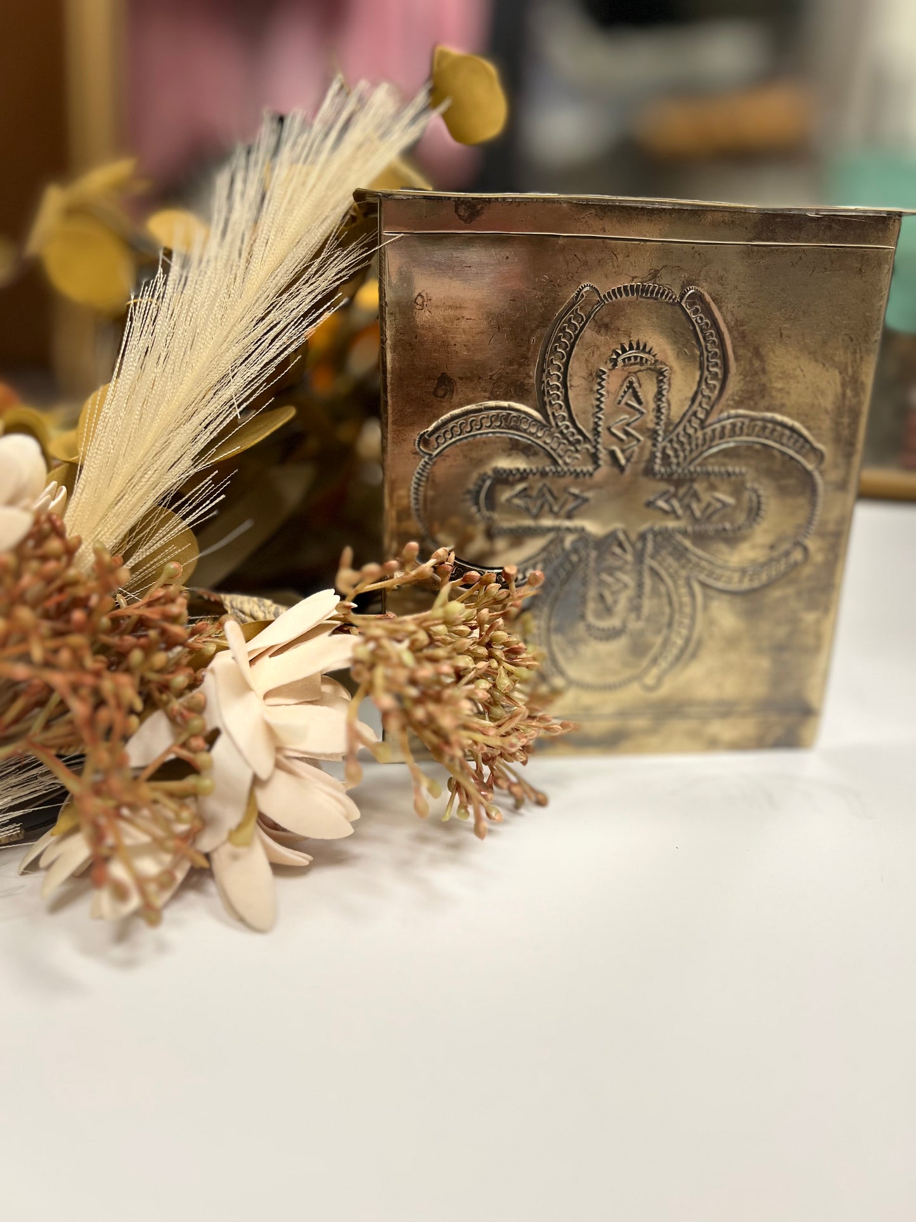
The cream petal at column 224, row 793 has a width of 1.0 cm.
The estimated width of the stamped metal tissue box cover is 13.5 cm.
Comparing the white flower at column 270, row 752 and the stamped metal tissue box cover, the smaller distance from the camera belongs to the white flower.
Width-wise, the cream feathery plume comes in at 3.7 cm.
